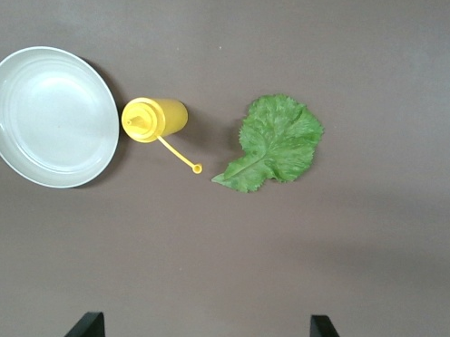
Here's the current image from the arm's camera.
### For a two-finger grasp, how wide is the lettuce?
~11.1 cm.

